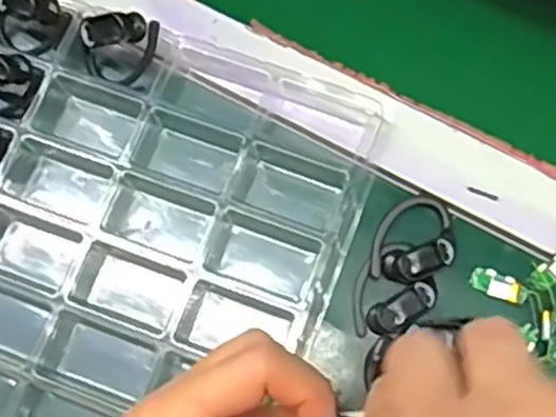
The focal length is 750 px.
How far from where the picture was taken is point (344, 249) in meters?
0.386

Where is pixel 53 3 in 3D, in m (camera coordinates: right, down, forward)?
(-0.121, -0.110, 0.407)

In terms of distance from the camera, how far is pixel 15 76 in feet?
1.290

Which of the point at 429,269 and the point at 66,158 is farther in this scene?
the point at 66,158

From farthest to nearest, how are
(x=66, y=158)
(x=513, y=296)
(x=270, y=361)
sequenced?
(x=66, y=158) → (x=513, y=296) → (x=270, y=361)

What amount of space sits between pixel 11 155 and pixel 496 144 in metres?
0.256

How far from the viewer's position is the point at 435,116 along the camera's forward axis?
405 mm

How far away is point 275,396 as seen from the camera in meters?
0.247

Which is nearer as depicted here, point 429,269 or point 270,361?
point 270,361

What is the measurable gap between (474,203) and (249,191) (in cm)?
12.0

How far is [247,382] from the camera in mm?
245

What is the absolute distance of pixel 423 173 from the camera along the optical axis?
397 mm

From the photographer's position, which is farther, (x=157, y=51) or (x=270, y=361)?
(x=157, y=51)

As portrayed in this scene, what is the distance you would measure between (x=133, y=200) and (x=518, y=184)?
0.676 ft

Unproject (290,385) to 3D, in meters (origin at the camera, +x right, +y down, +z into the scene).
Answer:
(0.004, 0.058, 0.246)

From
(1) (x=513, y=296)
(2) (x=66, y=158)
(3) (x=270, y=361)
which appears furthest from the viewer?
(2) (x=66, y=158)

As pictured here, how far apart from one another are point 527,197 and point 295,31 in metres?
0.511

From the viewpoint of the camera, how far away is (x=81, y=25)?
0.405 meters

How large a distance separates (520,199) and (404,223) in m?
0.063

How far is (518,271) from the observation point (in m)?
0.379

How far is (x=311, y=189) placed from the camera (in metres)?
0.402

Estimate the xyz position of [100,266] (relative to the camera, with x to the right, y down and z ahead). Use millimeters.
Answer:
(-92, 30, 394)

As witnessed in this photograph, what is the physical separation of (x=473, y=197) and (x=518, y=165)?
1.17 inches
